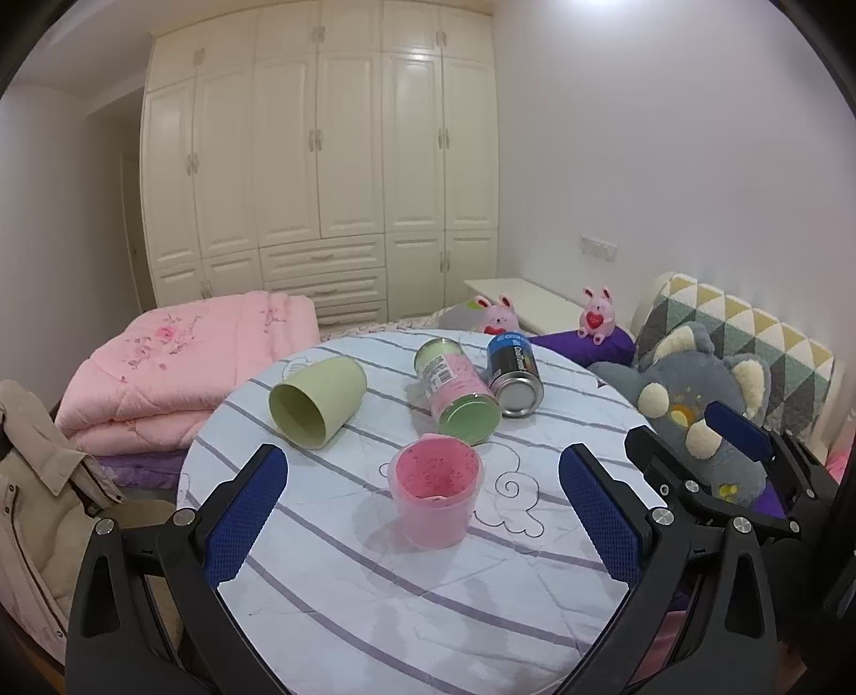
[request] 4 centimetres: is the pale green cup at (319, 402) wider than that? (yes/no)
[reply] yes
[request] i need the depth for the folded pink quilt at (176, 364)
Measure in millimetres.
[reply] 779 millimetres
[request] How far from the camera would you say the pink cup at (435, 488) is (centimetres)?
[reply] 26.0 centimetres
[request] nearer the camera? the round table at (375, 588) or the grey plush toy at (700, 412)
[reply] the round table
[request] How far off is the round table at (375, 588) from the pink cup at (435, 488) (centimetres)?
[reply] 10.0 centimetres
